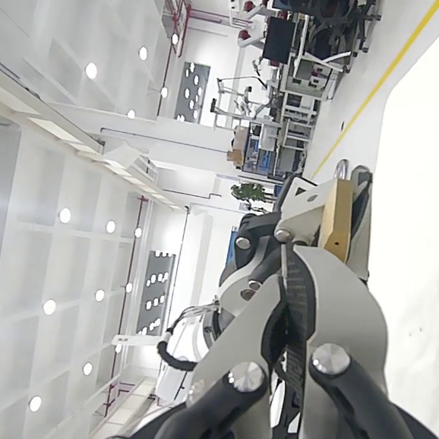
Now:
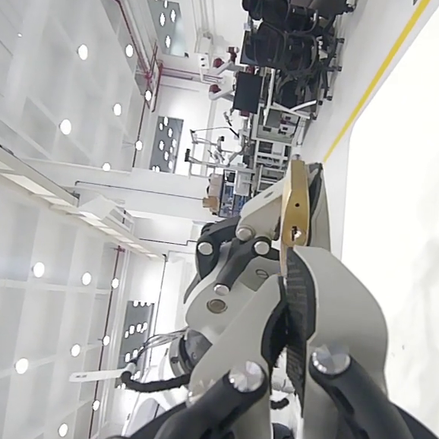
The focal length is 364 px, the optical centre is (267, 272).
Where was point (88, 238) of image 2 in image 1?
[113, 187]
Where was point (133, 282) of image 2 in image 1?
[155, 233]
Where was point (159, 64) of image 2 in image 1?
[187, 5]
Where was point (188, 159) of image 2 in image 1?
[214, 110]
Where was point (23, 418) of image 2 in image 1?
[49, 357]
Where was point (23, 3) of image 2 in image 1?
out of view
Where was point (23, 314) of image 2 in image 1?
[49, 259]
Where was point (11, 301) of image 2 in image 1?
[38, 246]
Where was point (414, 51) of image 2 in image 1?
out of view
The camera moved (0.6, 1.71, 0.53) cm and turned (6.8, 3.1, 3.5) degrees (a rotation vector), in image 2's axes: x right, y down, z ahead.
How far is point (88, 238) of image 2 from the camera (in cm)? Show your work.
In image 1: (113, 187)
Lens distortion: too large to triangulate
Depth by eye ≈ 593.9 cm
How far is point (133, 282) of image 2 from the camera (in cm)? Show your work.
In image 1: (155, 233)
Lens distortion: small
Corrected for the turn = (155, 233) rotated by (-6.8, -3.1, -3.5) degrees = (133, 284)
Parallax in y = 284 - 282 = 2 px, too small to triangulate
Depth by eye ≈ 661.7 cm
